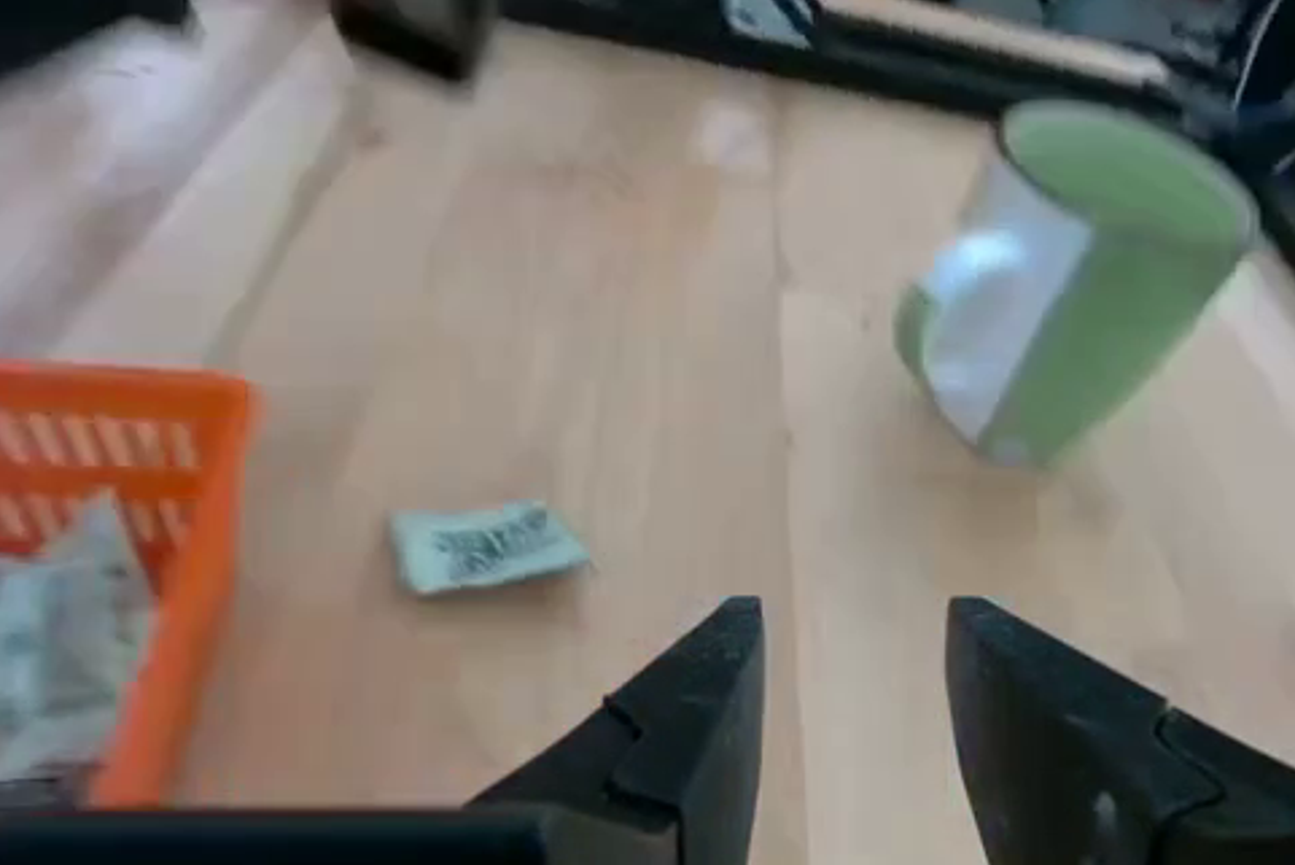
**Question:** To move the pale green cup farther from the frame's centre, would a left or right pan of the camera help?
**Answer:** left

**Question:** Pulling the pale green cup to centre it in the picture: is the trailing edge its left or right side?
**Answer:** right

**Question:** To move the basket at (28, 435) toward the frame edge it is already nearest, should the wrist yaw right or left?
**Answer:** right

